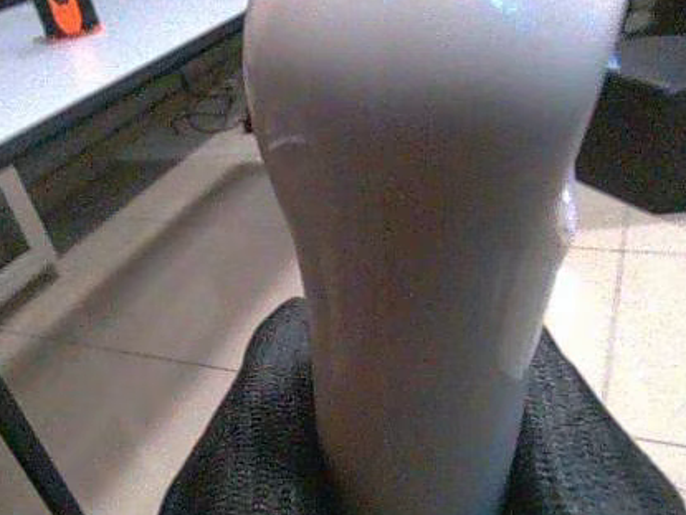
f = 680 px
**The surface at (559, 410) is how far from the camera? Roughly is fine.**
7cm

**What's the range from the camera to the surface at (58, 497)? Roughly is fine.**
69cm

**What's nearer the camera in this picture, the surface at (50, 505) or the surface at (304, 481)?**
The surface at (304, 481)

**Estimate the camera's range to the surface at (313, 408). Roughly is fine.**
7cm

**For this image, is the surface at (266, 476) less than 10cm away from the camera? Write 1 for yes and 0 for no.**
1

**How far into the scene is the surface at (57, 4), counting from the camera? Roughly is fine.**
88cm

